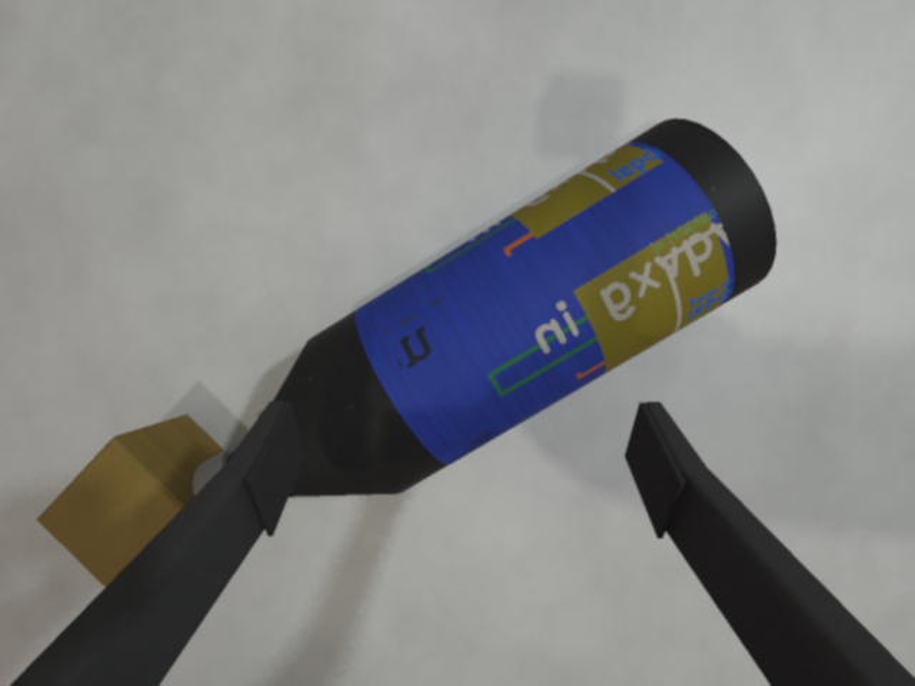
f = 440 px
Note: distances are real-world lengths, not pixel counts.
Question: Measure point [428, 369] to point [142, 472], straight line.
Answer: About 12.0 cm

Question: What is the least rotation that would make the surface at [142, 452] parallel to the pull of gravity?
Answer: About 1°

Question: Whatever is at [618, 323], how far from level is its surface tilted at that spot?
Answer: About 30°

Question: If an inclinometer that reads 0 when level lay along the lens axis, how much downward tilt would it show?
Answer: About 87°

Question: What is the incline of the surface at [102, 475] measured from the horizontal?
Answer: About 0°

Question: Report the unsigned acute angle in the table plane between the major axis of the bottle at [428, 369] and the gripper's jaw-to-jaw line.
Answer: About 31°

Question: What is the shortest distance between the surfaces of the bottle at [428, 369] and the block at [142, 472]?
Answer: About 0.7 cm

